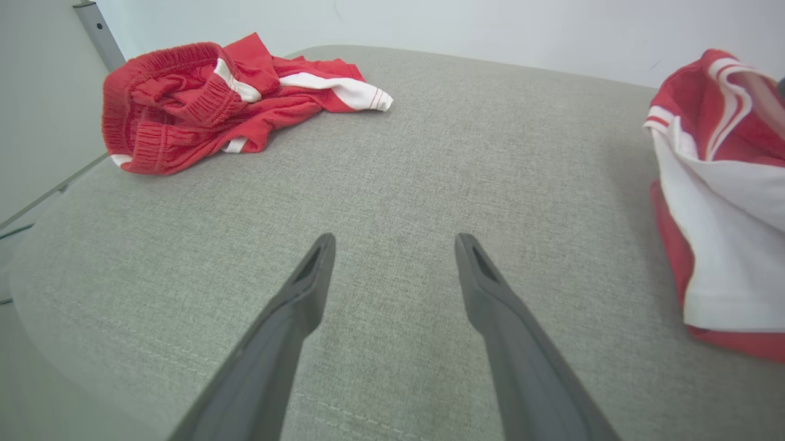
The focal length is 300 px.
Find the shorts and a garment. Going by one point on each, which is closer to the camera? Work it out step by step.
Shorts: pixel (202, 104), depth ≈ 19.7 cm
Garment: pixel (724, 244), depth ≈ 13.9 cm
Compare the depths: 13.9 < 19.7
Answer: garment
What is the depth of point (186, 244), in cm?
18.6
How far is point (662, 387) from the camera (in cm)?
13.1
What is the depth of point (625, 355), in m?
0.140
